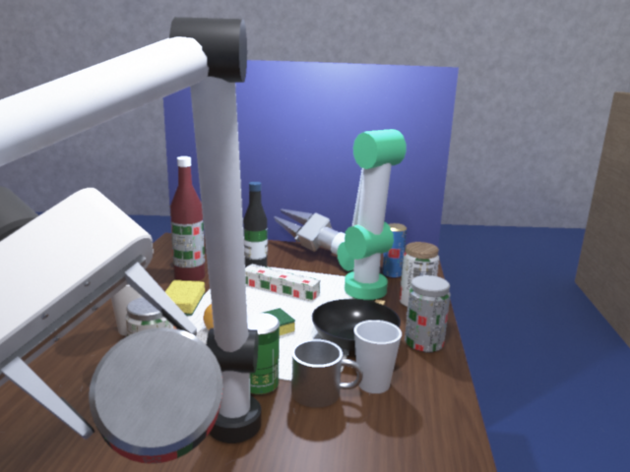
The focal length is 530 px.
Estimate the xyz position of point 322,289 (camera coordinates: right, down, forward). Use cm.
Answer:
(1.8, 13.0, 129.1)

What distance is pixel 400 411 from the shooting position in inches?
34.08

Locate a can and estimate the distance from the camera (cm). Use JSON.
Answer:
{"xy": [396, 254], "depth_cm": 134.9}

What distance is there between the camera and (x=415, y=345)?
1.035m

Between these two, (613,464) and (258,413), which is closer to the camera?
(258,413)

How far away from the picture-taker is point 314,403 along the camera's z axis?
86.1cm

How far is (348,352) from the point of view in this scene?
3.379 ft

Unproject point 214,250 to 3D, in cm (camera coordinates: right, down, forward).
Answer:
(-12.4, 1.7, 65.4)

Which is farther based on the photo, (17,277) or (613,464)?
(613,464)

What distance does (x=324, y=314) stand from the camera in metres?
1.104

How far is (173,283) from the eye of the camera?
122.2 centimetres

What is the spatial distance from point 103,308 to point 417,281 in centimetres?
68.0

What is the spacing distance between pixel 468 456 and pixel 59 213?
0.652 metres

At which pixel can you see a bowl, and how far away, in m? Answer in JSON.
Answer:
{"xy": [346, 318], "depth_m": 1.124}

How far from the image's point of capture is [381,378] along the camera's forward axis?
89.6cm

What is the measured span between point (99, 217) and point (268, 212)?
1.278 metres

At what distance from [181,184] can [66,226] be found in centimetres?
88.3

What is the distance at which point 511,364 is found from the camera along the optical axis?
2.642m

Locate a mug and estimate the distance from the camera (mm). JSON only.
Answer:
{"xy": [319, 379], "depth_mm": 846}

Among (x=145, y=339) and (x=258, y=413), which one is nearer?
(x=145, y=339)
